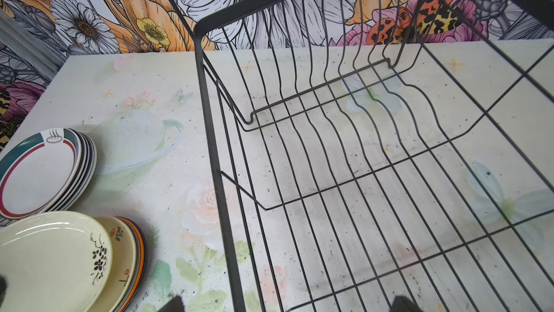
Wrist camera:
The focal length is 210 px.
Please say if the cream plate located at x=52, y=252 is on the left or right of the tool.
left

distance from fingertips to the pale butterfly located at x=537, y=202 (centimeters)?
35

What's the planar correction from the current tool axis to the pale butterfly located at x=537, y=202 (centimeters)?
right 31, down 4

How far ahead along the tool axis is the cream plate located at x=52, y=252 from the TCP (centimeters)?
15

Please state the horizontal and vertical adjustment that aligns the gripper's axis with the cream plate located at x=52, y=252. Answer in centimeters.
left 31, down 11

